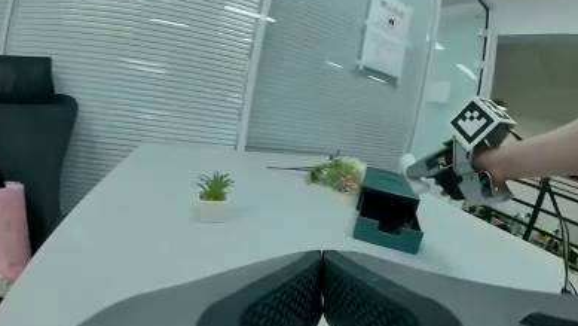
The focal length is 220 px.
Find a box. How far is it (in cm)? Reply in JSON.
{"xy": [387, 221], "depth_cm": 49.4}
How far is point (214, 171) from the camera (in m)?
0.632
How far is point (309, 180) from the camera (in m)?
0.726
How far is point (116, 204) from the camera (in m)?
0.341
